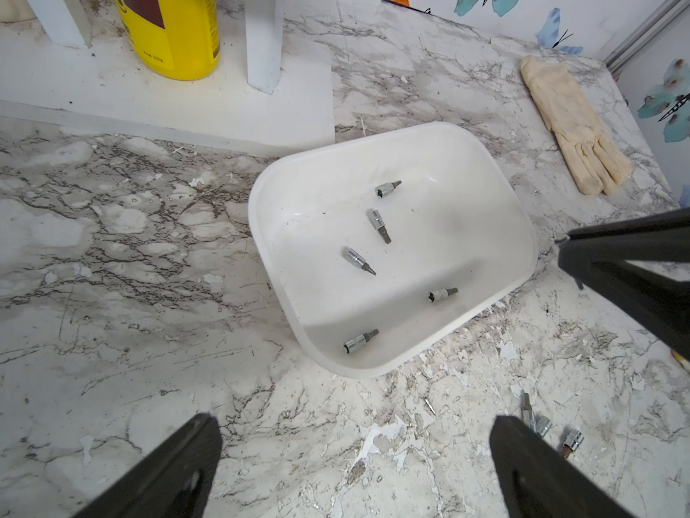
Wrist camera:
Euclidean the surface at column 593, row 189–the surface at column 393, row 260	34.5cm.
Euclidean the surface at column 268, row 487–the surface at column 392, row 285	17.9cm.
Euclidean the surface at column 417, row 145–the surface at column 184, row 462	29.6cm.
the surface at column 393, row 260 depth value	29.2cm.
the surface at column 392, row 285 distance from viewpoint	28.2cm.
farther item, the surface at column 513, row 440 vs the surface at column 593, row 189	The surface at column 593, row 189.
